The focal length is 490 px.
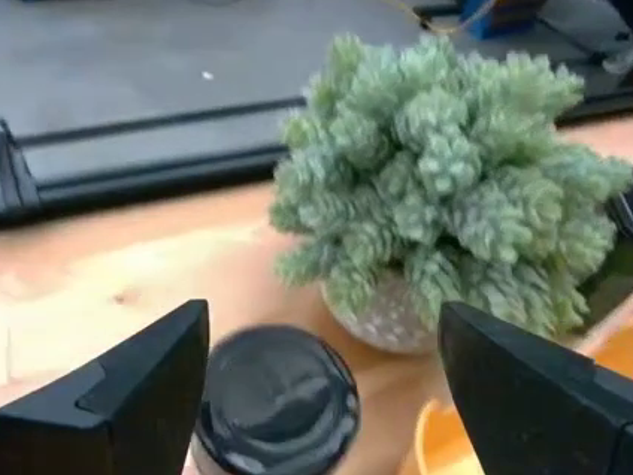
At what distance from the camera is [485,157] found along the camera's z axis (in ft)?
0.585

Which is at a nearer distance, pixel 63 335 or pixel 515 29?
pixel 63 335

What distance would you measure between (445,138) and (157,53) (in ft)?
6.903

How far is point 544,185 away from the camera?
6.75 inches

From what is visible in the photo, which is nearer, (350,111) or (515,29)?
(350,111)

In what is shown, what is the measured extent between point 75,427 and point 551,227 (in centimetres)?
17.4

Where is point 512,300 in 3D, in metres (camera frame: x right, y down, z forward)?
(0.067, 0.022, 0.174)

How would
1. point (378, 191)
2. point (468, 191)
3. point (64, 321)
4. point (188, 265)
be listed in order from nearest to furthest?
point (468, 191)
point (378, 191)
point (64, 321)
point (188, 265)

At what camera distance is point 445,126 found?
16.4cm

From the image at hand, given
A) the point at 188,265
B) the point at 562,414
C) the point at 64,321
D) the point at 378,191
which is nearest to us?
the point at 562,414

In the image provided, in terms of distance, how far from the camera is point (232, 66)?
2.026 m

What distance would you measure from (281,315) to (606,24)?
3.518 metres

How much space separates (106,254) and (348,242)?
0.475 feet

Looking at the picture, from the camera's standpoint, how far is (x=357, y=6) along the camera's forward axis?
104.16 inches

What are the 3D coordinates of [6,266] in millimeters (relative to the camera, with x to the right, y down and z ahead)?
(-161, 15, 235)

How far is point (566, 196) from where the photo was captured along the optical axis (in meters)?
0.183

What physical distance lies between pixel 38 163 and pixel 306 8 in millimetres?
1680

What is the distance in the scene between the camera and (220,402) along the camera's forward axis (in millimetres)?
109

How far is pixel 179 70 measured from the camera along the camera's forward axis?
6.336ft

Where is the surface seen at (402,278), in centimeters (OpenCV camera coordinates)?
(3.5, 1.7, 20.5)

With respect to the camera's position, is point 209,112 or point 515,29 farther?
point 515,29

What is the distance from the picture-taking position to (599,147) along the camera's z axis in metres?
0.441

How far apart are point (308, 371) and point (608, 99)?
0.469m
